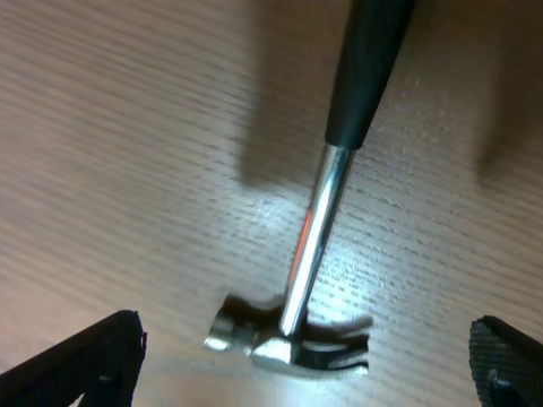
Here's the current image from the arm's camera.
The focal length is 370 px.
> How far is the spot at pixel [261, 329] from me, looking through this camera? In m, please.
0.156 m
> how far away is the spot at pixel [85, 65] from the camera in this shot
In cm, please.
13.2 cm
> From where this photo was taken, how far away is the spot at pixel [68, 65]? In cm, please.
13.4 cm
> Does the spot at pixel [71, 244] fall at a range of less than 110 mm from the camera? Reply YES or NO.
NO
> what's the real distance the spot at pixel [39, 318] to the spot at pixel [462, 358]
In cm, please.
20.3 cm
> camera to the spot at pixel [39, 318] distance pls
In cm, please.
19.6 cm
